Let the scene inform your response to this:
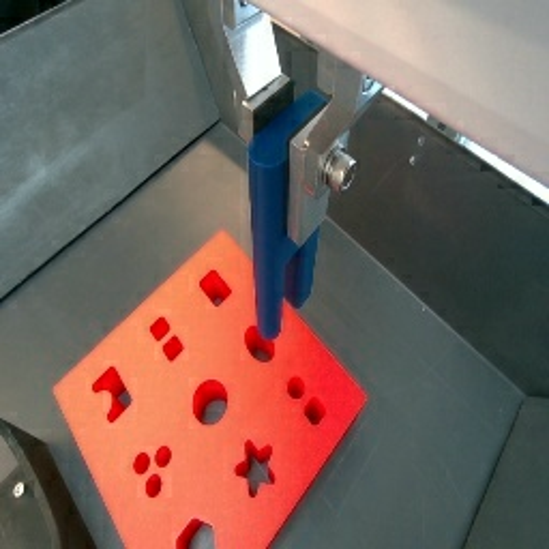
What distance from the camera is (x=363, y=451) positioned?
1.190ft

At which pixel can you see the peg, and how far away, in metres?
[279, 226], 0.139 metres

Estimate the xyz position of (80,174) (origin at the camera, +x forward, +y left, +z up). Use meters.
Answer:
(0.459, 0.260, 0.103)

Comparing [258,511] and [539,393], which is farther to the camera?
[539,393]

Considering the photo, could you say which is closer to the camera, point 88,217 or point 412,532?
point 412,532

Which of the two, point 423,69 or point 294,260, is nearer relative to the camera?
point 423,69

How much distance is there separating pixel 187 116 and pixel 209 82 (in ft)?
0.19

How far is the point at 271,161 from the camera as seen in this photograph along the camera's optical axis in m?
0.12

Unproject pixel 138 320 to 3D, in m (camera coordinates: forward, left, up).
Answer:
(0.374, 0.146, -0.039)

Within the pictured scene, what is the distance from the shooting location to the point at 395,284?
17.75 inches

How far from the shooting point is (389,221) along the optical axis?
430mm

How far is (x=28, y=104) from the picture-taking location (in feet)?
1.28

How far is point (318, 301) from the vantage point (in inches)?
17.32

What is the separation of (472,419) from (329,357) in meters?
0.18

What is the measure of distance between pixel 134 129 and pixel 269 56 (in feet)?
1.41

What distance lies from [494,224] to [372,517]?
0.26m

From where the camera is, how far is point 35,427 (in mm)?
372

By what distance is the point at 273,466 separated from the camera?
0.31 metres
